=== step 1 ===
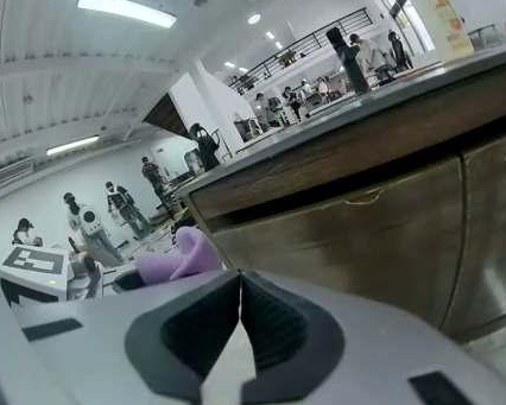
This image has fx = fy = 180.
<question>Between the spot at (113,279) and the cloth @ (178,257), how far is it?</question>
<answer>0.077 meters</answer>
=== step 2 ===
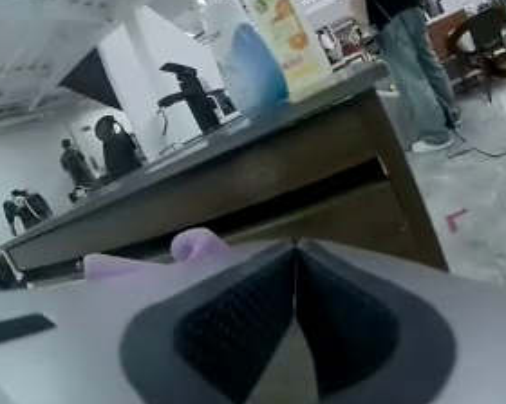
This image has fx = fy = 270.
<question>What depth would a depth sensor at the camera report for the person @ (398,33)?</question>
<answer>1.214 meters</answer>
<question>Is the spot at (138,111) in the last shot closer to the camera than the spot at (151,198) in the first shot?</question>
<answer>yep</answer>
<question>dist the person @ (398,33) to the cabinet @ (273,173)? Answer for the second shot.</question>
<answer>1.565 meters</answer>
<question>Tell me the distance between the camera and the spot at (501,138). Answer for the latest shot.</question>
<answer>1.149 meters</answer>
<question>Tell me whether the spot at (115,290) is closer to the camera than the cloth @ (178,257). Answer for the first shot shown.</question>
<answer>yep</answer>
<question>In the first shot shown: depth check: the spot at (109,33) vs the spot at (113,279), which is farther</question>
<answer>the spot at (109,33)</answer>
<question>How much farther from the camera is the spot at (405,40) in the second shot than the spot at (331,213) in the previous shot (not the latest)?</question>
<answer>1.009 meters</answer>
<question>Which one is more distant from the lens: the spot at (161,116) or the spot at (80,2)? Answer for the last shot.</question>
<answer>the spot at (161,116)</answer>
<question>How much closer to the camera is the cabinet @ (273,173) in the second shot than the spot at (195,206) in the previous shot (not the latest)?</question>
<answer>0.057 meters</answer>
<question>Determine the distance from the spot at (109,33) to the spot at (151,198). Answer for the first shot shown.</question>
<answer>4.128 meters</answer>
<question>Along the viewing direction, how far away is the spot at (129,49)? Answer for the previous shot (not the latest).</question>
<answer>1.713 meters</answer>
